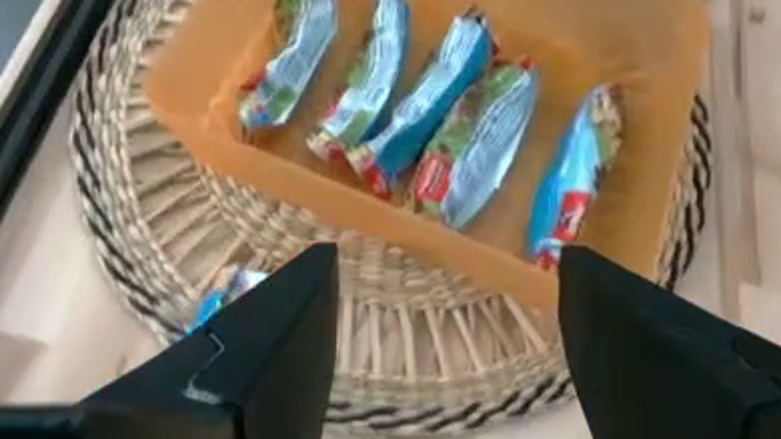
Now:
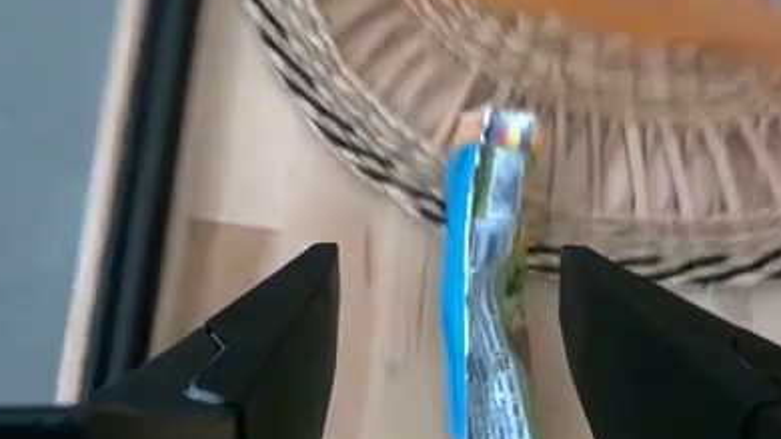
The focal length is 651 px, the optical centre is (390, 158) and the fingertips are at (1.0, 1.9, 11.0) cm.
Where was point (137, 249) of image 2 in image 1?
out of view
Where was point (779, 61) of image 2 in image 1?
[459, 269]
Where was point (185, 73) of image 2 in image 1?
[5, 199]
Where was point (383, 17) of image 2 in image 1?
[179, 186]
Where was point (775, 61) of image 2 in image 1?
[456, 268]
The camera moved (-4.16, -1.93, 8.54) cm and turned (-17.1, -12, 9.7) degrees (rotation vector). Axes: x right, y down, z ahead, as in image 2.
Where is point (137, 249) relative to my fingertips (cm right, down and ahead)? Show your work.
Match in image 1: out of view, so can't triangulate
Depth by eye ~ 27.3 cm
Right of the camera = (x - centre x) * depth / focal length = (137 - 390) * 27.3 / 651 = -10.6 cm
Down from the camera = (y - centre y) * depth / focal length = (249 - 158) * 27.3 / 651 = 3.8 cm
From the fingertips = (right, down, depth) - fingertips = (-10.6, 3.8, 27.3) - (1.0, 1.9, 11.0) = (-11.6, 1.9, 16.3) cm
Between the fingers? no
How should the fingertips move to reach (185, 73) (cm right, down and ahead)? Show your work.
Match in image 1: (5, 199)
Lens distortion: small, but the parallax is too slight for a reliable depth
Depth by eye ~ 29.5 cm
Right of the camera = (x - centre x) * depth / focal length = (185 - 390) * 29.5 / 651 = -9.3 cm
Down from the camera = (y - centre y) * depth / focal length = (73 - 158) * 29.5 / 651 = -3.9 cm
From the fingertips = (right, down, depth) - fingertips = (-9.3, -3.9, 29.5) - (1.0, 1.9, 11.0) = (-10.3, -5.8, 18.5) cm
Between the fingers? no
